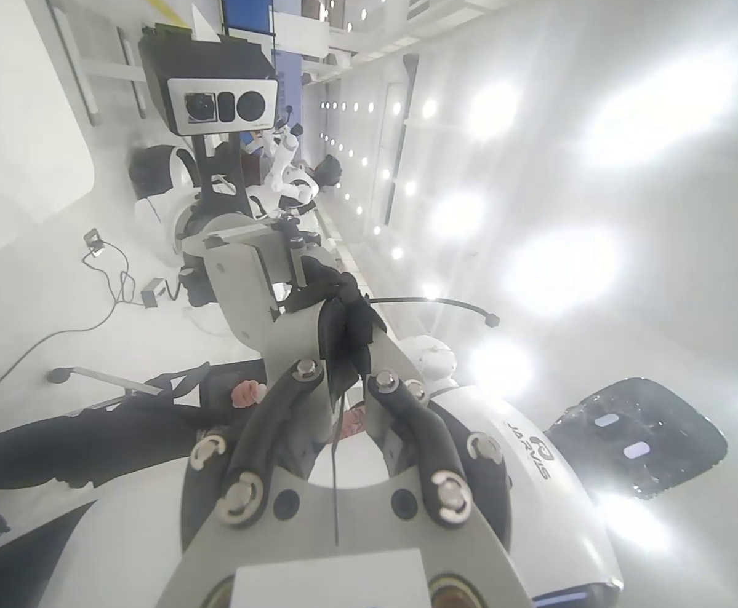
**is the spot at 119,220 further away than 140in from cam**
No.

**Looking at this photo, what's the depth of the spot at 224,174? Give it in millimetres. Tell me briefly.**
Seen from the camera, the spot at 224,174 lies at a depth of 220mm.

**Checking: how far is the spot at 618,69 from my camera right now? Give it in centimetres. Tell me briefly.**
The spot at 618,69 sits 277.5cm from the camera.

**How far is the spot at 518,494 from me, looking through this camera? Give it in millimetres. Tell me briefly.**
Looking through the camera, the spot at 518,494 is about 326mm away.

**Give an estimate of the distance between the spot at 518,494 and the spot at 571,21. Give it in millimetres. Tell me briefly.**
The Euclidean distance from the spot at 518,494 to the spot at 571,21 measures 4680mm.

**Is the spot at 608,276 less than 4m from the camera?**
Yes.

